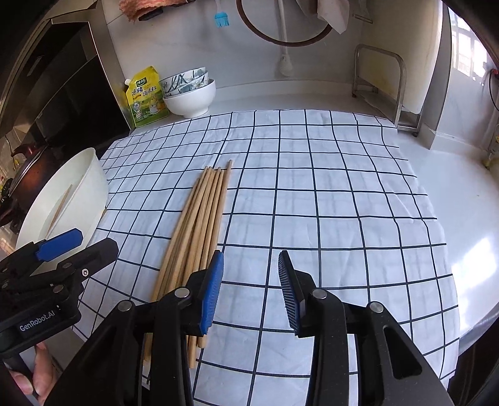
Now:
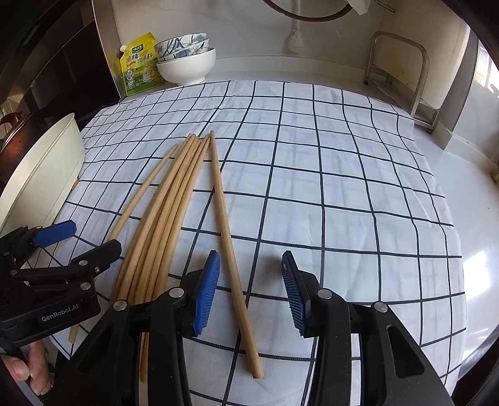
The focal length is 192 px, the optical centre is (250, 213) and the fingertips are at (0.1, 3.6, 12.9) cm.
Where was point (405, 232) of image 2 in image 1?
[388, 230]
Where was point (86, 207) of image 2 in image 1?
[120, 232]
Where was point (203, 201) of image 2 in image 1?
[225, 221]
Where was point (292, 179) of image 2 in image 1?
[292, 198]
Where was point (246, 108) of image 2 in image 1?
[249, 138]
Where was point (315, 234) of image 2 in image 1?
[313, 239]
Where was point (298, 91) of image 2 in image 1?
[292, 118]
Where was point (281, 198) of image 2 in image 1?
[284, 214]
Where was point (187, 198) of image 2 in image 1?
[212, 220]
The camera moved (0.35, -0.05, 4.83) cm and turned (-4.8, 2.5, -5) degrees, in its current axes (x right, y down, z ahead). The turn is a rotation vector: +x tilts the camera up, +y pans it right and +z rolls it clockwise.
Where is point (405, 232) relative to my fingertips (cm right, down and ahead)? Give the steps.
Same point in image 1: (388, 230)
Lens distortion: too large to triangulate
Depth ~ 12.7 cm
Right of the camera ~ 13.7 cm
Down from the camera ~ 1.7 cm
From the fingertips = (right, down, depth) - fingertips = (13.7, 1.7, 12.7) - (0.1, 3.6, 12.9) = (13.6, -1.9, -0.2) cm
Between the fingers? no
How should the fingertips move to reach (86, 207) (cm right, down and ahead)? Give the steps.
Same point in image 1: (120, 232)
Lens distortion: too large to triangulate
Depth ~ 16.7 cm
Right of the camera ~ -19.6 cm
Down from the camera ~ -0.7 cm
From the fingertips = (right, down, depth) - fingertips = (-19.6, -0.7, 16.7) - (0.1, 3.6, 12.9) = (-19.7, -4.3, 3.8) cm
Between the fingers? no
